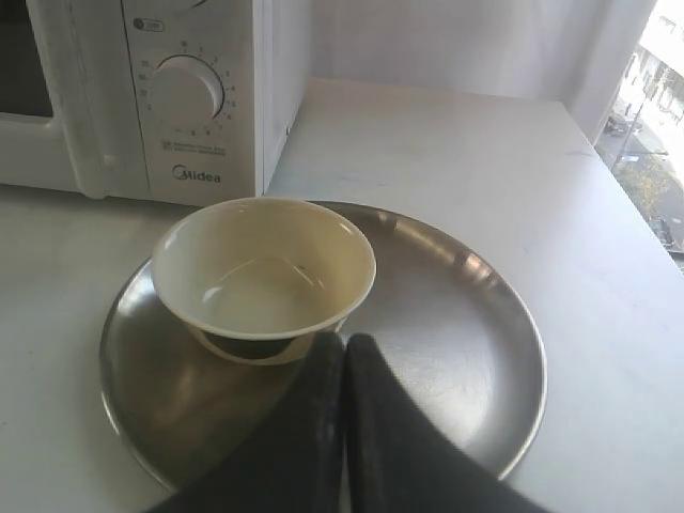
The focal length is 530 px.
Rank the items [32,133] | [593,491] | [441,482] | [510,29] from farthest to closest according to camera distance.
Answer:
[510,29]
[32,133]
[593,491]
[441,482]

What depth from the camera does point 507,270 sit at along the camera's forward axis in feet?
1.37

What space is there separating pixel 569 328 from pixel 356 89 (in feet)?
1.48

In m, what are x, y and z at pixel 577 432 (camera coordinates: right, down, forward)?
(0.135, 0.112, 0.302)

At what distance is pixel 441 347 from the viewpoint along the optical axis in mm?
339

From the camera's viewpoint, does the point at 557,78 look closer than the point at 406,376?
No

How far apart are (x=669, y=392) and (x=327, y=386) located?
0.32 metres

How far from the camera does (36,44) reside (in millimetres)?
351

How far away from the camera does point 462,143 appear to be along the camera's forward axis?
60.2cm

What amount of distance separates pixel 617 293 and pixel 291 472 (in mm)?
404

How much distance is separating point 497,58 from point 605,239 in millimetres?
344

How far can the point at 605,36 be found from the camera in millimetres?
661

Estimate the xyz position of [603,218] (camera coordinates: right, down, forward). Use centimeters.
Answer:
(24.4, -1.5, 49.2)

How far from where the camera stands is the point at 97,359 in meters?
0.32

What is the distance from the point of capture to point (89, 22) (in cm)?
32.4

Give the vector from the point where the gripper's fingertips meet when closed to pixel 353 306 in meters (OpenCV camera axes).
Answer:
(0.007, 0.006, 0.162)

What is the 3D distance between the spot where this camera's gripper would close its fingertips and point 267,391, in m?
0.20

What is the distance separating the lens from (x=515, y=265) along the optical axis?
42.4 centimetres

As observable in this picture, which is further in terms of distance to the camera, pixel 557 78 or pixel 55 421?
pixel 557 78

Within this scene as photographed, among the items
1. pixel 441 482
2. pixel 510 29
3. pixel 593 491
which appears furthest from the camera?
pixel 510 29

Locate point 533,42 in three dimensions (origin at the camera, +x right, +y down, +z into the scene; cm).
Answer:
(25.0, -24.9, 68.7)

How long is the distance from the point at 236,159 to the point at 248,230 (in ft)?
0.19

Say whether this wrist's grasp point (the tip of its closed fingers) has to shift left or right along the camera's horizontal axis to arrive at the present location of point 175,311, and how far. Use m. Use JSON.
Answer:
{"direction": "left", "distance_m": 0.085}

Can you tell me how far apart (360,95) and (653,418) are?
50.6 centimetres

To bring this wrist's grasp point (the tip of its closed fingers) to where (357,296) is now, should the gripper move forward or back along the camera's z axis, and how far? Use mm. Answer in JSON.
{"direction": "forward", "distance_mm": 171}

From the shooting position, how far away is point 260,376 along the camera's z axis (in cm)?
31.1

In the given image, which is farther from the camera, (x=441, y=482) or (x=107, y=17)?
(x=107, y=17)
